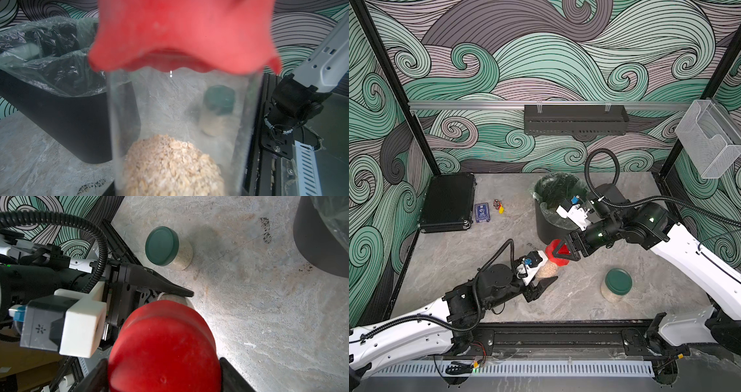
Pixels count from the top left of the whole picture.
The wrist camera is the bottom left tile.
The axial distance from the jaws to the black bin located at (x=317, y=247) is 0.151 meters.
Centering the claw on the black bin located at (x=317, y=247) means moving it 0.223 meters right and 0.031 meters up.
